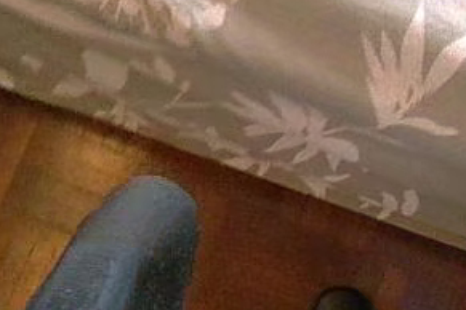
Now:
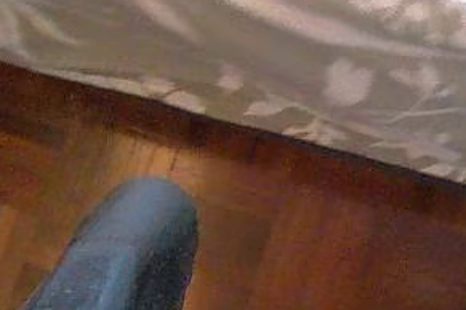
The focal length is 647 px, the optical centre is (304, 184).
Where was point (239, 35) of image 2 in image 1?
out of view
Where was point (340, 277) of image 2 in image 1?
hidden
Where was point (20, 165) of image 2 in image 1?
out of view
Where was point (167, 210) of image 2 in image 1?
on the gripper
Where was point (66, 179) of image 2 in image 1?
out of view
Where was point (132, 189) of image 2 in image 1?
on the gripper
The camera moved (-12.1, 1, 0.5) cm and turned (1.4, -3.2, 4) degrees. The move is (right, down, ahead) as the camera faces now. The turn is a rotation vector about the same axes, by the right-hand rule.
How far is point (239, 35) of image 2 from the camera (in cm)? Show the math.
Same point in image 1: out of view, so can't triangulate
Depth by eye ≈ 35.6 cm
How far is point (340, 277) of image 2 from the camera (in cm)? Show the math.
Same point in image 1: hidden, so can't triangulate
Depth by eye ≈ 71.0 cm
